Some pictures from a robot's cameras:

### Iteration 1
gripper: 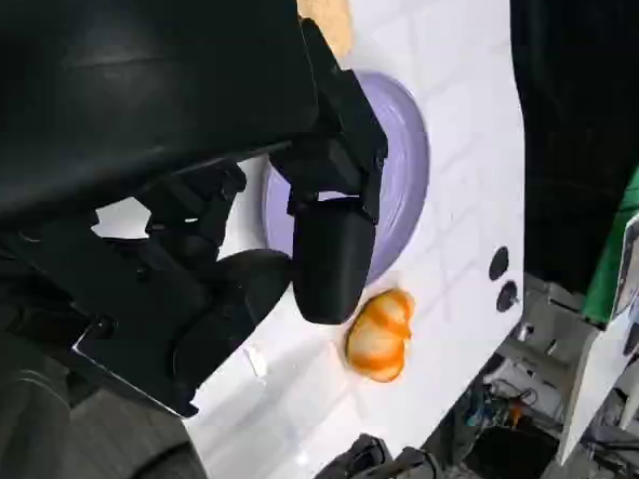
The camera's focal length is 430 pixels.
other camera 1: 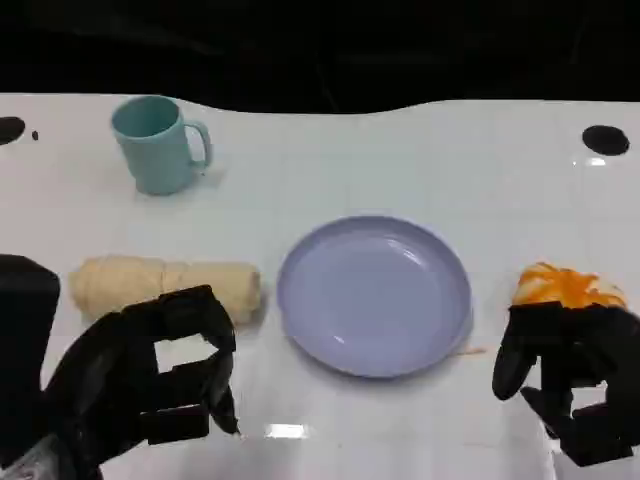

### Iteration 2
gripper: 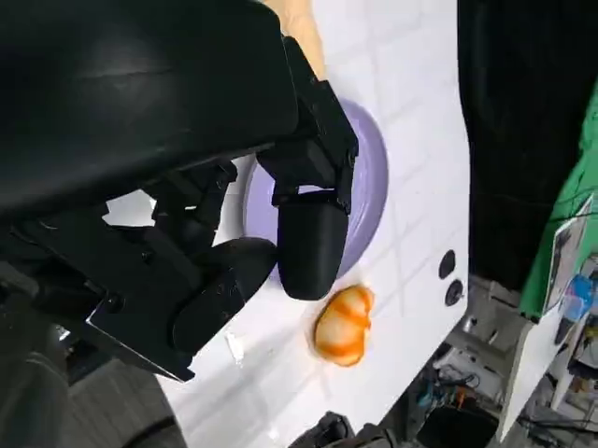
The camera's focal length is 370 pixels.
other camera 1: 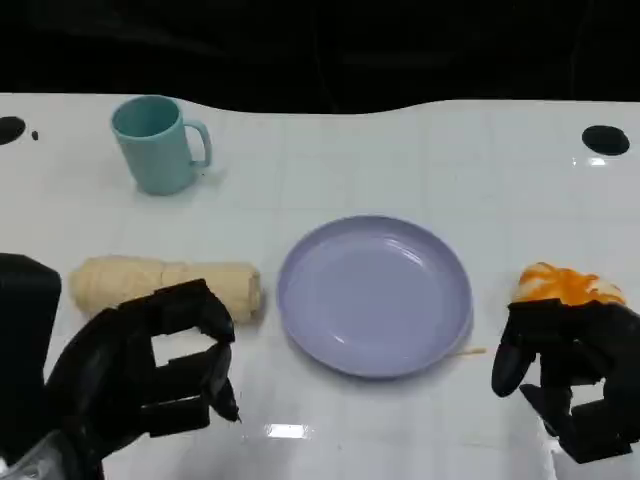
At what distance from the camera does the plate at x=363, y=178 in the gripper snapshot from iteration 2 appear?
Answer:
41.3 cm
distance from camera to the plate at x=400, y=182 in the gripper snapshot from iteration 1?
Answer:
41.4 cm
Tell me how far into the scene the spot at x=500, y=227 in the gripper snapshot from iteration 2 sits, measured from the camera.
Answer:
85.4 cm
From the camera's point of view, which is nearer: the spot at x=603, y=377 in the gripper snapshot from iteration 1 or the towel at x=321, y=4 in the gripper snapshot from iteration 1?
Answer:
the towel at x=321, y=4 in the gripper snapshot from iteration 1
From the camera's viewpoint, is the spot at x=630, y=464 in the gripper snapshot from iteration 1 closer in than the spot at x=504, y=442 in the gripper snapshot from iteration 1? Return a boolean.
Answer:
true
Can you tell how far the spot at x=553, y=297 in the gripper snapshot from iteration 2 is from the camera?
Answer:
85.4 cm
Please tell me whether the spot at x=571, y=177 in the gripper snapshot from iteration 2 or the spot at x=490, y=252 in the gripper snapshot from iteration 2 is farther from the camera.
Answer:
the spot at x=490, y=252 in the gripper snapshot from iteration 2
